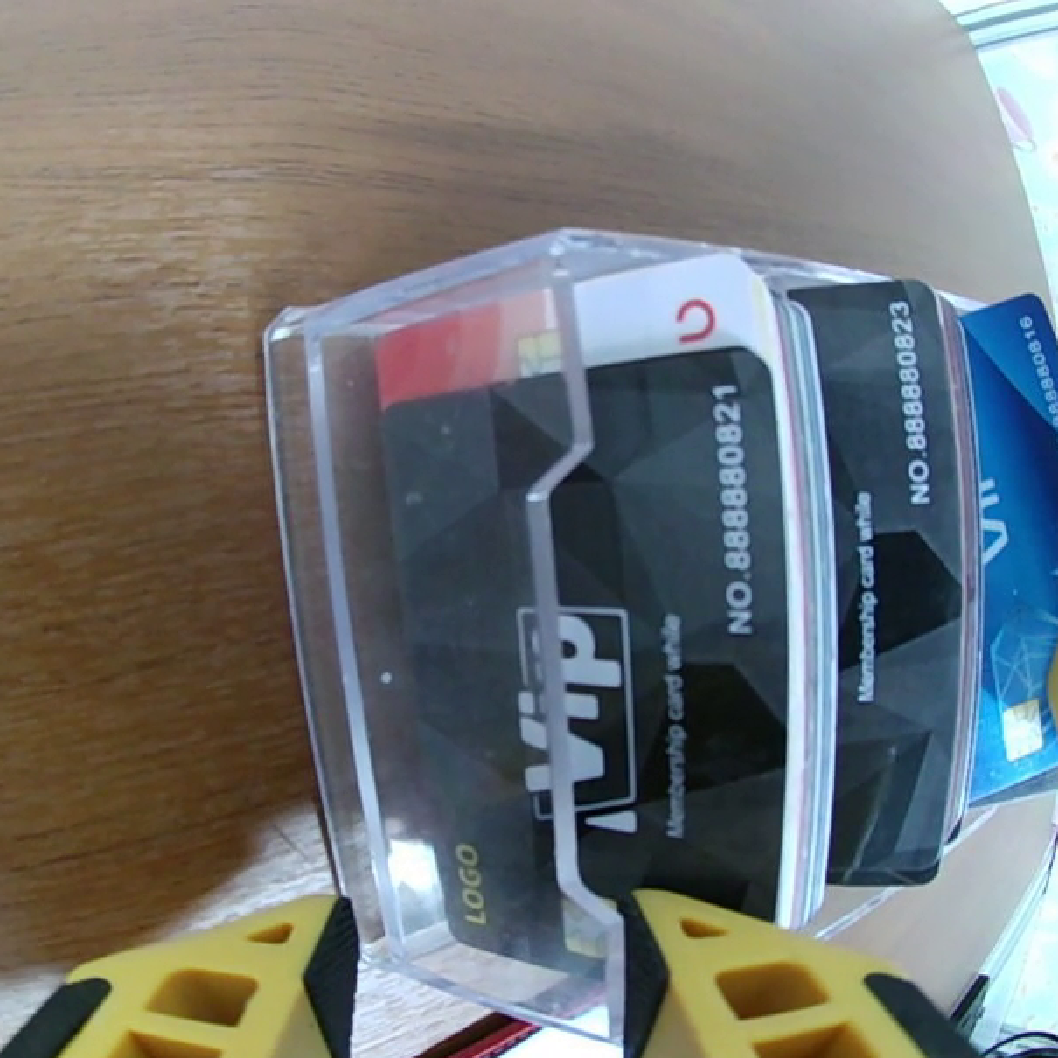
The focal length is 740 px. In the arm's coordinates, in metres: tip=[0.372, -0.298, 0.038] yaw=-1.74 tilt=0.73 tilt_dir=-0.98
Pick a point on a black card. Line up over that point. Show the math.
Black card: at (880, 334)
Where the gripper would land: (517, 911)
Offset right in the image ≈ 0.031 m
Offset up in the image ≈ 0.075 m
Image right, in the arm's axes = (cos(yaw), sin(yaw)) = (cos(-1.74), sin(-1.74)) = (-0.168, -0.986)
Image up, in the arm's axes = (-sin(yaw), cos(yaw)) = (0.986, -0.168)
Move = offset right * image right + offset up * image up = 0.031 * (-0.168, -0.986) + 0.075 * (0.986, -0.168) = (0.069, -0.043) m
Target = tip + move = (0.372, -0.298) + (0.069, -0.043) = (0.441, -0.341) m
Distance to move = sqrt(0.069^2 + (-0.043)^2) = 0.081 m
Lined up before the move (within 0.02 m)? 0.081 >= 0.02, so no
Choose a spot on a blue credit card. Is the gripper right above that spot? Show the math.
Blue credit card: at (1050, 567)
Where the gripper would land: (517, 911)
Offset right in the image ≈ 0.076 m
Offset up in the image ≈ 0.047 m
Image right, in the arm's axes = (cos(yaw), sin(yaw)) = (cos(-1.74), sin(-1.74)) = (-0.168, -0.986)
Image up, in the arm's axes = (-sin(yaw), cos(yaw)) = (0.986, -0.168)
Move = offset right * image right + offset up * image up = 0.076 * (-0.168, -0.986) + 0.047 * (0.986, -0.168) = (0.034, -0.083) m
Target = tip + move = (0.372, -0.298) + (0.034, -0.083) = (0.406, -0.381) m
Distance to move = sqrt(0.034^2 + (-0.083)^2) = 0.090 m
Lined up (within 0.02 m)? 0.090 >= 0.02, so no
